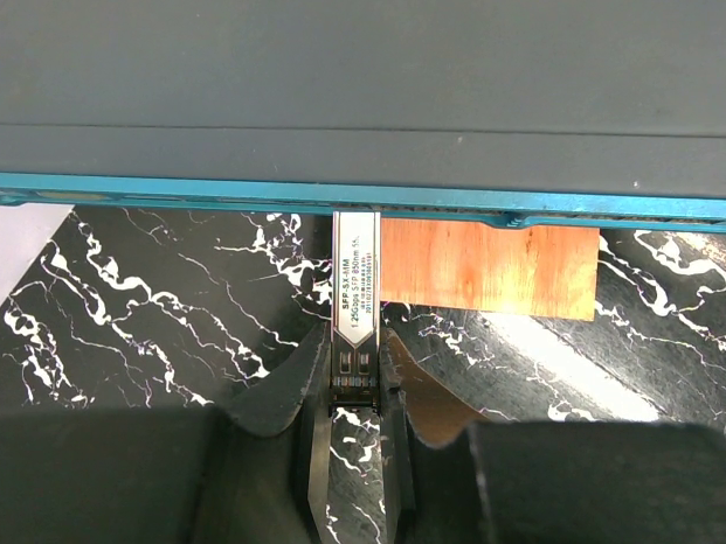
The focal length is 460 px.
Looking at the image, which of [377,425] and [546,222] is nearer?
[546,222]

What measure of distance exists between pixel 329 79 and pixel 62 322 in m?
0.467

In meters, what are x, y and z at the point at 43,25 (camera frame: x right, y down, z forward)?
(-0.101, -0.078, 0.143)

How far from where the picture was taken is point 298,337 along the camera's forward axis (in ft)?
1.426

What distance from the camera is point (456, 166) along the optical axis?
125 millimetres

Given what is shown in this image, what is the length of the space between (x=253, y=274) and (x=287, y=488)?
1.306ft

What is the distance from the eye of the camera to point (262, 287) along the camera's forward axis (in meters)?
0.444

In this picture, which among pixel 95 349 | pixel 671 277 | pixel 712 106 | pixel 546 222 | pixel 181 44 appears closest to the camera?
pixel 712 106

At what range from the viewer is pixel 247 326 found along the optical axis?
0.442 metres

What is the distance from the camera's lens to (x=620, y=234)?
40.5 cm

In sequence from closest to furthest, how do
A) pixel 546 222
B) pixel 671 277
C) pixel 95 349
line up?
pixel 546 222
pixel 671 277
pixel 95 349

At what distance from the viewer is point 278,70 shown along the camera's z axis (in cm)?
13.2

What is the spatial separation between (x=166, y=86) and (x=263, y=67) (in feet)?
0.101

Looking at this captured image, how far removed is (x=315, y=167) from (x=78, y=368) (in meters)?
0.451

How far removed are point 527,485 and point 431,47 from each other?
0.123 metres

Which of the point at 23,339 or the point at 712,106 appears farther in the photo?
the point at 23,339

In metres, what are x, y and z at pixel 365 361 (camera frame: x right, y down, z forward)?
(0.001, 0.024, 0.124)

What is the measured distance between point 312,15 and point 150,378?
0.416 meters

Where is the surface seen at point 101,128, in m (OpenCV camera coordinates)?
(-0.081, -0.044, 0.140)

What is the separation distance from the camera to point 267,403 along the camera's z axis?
0.079 meters

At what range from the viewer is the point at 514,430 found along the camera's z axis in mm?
33

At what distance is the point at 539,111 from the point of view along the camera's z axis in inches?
4.78
